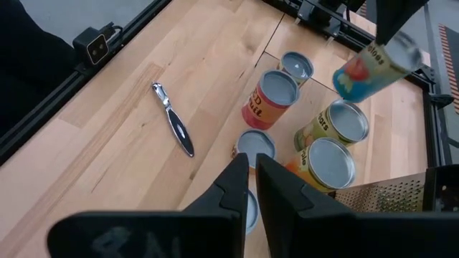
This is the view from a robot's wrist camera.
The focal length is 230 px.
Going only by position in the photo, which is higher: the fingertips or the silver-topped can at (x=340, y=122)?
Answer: The silver-topped can at (x=340, y=122)
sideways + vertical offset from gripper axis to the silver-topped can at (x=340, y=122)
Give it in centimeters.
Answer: Right by 14.7 centimeters, down by 5.1 centimeters
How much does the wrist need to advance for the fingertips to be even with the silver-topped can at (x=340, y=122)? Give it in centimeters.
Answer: 21.4 centimeters
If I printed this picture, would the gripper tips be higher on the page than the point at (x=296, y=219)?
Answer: Yes
